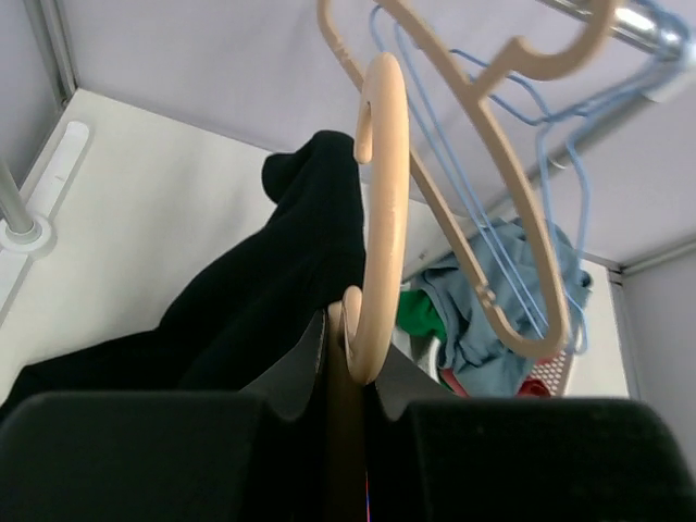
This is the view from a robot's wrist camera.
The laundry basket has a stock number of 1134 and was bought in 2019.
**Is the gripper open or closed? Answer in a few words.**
Closed on a beige hanger.

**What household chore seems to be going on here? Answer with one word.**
Laundry

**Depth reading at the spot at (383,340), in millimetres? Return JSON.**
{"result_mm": 82}

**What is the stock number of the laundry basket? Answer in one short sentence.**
The laundry basket's stock number is 1134.

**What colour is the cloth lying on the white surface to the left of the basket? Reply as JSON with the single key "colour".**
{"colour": "black"}

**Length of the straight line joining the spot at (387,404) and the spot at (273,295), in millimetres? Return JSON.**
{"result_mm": 176}

